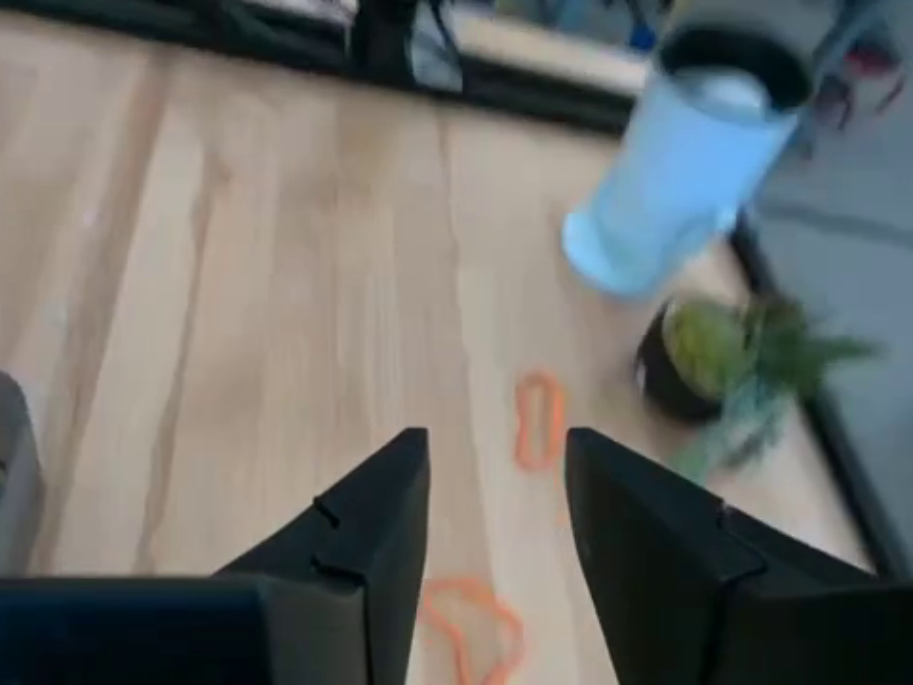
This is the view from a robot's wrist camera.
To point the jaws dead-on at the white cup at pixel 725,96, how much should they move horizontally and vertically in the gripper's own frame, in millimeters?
179 millimeters right; 68 millimeters up
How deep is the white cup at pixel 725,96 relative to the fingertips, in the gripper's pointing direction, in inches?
13.2 inches
